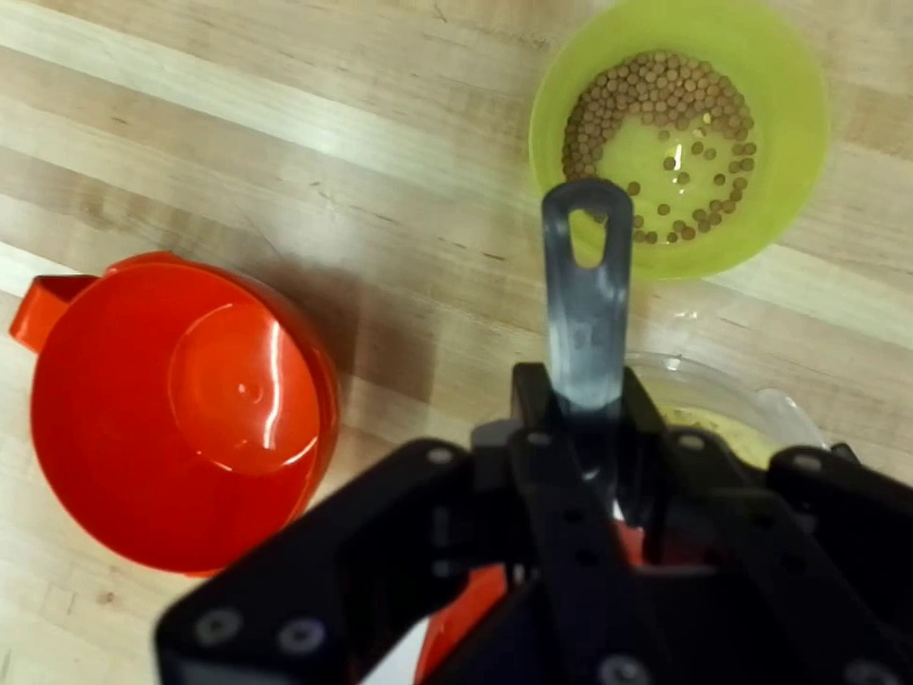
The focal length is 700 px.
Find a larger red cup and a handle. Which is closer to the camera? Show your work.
Larger red cup: at (184, 393), depth ≈ 37.9 cm
Handle: at (54, 291), depth ≈ 31.6 cm
Depths: 31.6 < 37.9
Answer: handle
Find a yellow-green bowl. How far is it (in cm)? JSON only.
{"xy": [726, 31], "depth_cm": 29.4}
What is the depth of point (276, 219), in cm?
36.7
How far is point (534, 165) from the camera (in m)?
0.295
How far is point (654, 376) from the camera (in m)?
0.335
